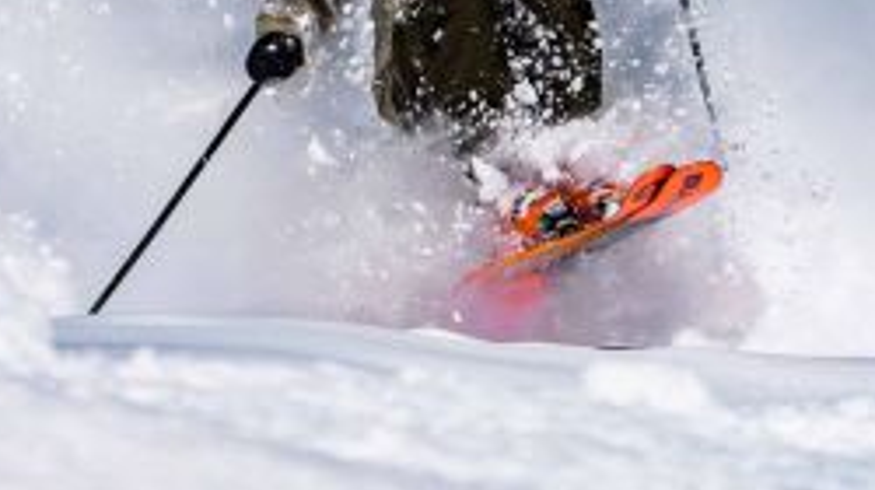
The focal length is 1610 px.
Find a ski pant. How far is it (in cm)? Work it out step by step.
Pixel: (498, 54)
Edges: (383, 82), (593, 29)
Size in the image = √((593 − 383)² + (82 − 29)²) = 217 px
Physical size ≈ 45.2 cm
Distance from the camera = focal length × physical size ÷ size in the image = 1610 × 45.2 ÷ 217 = 335.4 cm
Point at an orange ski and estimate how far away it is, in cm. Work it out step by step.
Pixel: (593, 225)
Edges: (453, 316), (715, 162)
Size in the image = √((715 − 453)² + (316 − 162)²) = 304 px
Physical size ≈ 61.7 cm
Distance from the camera = focal length × physical size ÷ size in the image = 1610 × 61.7 ÷ 304 = 326.8 cm
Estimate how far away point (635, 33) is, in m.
4.619
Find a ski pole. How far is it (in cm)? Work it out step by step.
Pixel: (176, 197)
Edges: (96, 316), (260, 85)
Size in the image = √((260 − 96)² + (316 − 85)²) = 283 px
Physical size ≈ 58.8 cm
Distance from the camera = focal length × physical size ÷ size in the image = 1610 × 58.8 ÷ 283 = 334.5 cm
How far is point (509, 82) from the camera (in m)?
3.355
